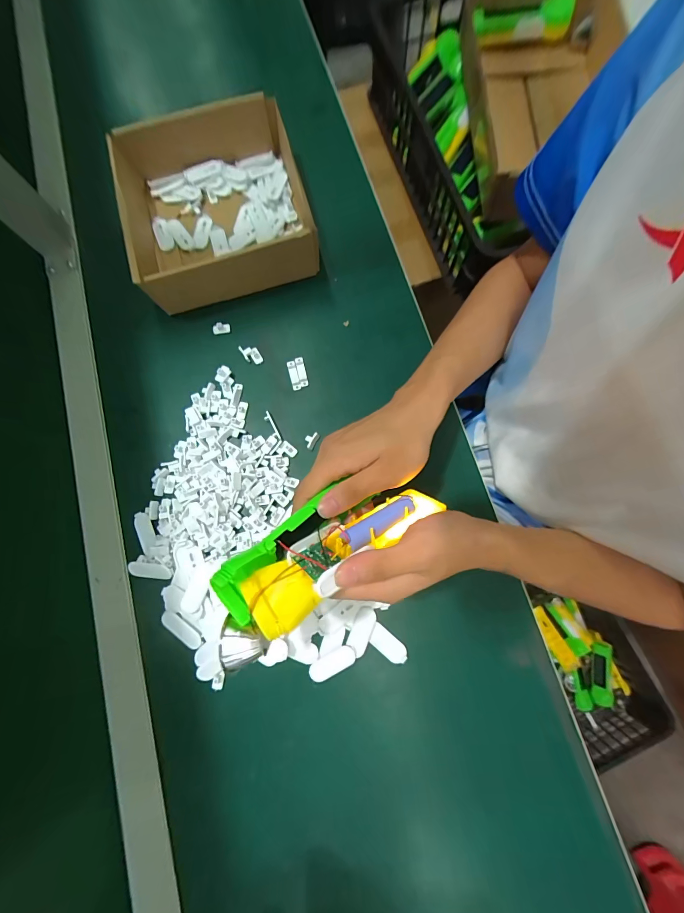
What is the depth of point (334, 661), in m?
0.334
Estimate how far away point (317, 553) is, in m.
0.228
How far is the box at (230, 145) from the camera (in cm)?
41.3
